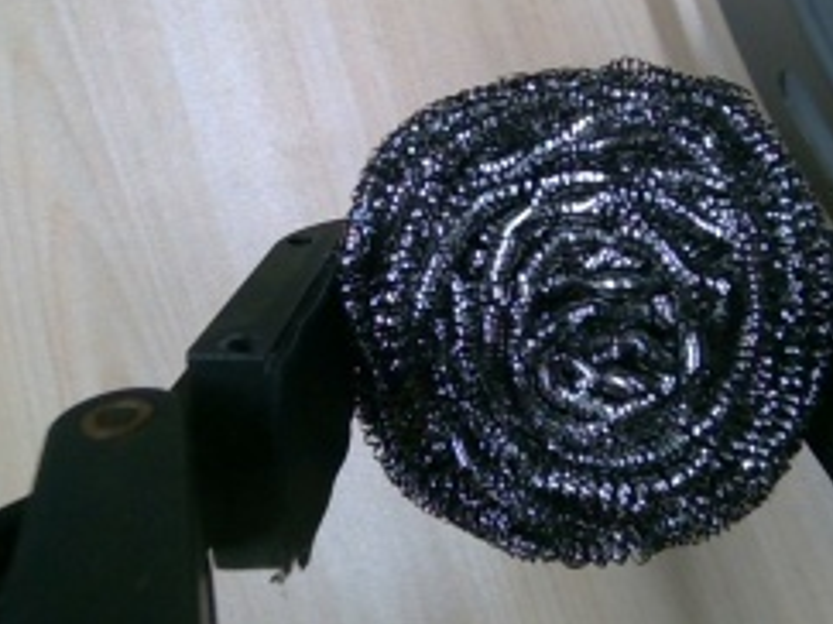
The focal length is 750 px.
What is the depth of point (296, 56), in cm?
17.9
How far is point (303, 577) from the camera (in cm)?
17.3
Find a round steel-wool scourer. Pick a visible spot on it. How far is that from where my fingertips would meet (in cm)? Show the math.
Where the fingertips would meet: pixel (554, 259), depth: about 11.2 cm
Round steel-wool scourer: pixel (591, 262), depth: about 6.5 cm
Ahead = object depth - fingertip depth = 6.5 - 11.2 = -4.7 cm
Right of the fingertips: about -0.1 cm
Down from the fingertips: about -0.2 cm
Straight-line distance = sqrt(ahead^2 + right^2 + down^2) = sqrt((-4.7)^2 + (-0.1)^2 + (-0.2)^2) = 4.7 cm
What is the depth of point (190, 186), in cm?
18.0
